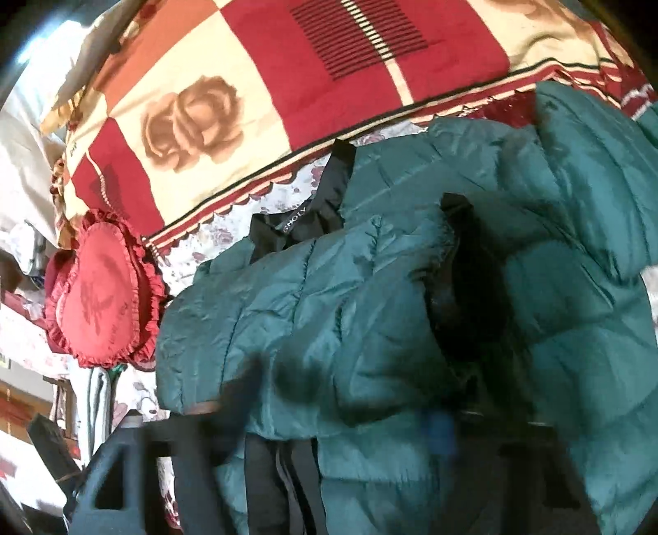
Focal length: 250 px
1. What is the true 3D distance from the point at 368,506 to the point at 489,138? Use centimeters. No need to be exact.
25 cm
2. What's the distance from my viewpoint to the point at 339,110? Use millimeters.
226 mm
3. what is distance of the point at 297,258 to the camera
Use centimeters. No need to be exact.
17 cm
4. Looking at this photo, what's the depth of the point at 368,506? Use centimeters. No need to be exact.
9 cm
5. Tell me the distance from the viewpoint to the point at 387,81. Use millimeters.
195 mm
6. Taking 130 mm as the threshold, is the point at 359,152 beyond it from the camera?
yes
